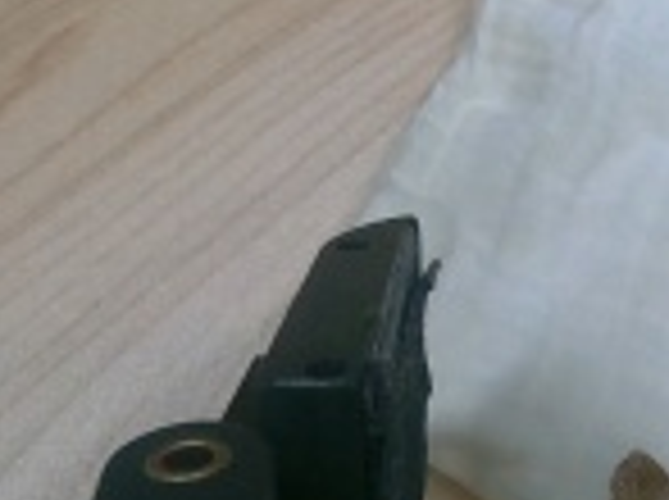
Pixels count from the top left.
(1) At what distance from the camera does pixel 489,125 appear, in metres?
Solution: 0.160
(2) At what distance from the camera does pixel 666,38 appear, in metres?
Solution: 0.167
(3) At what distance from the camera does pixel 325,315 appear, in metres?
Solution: 0.089
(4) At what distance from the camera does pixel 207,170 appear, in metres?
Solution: 0.159
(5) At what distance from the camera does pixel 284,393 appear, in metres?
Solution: 0.078
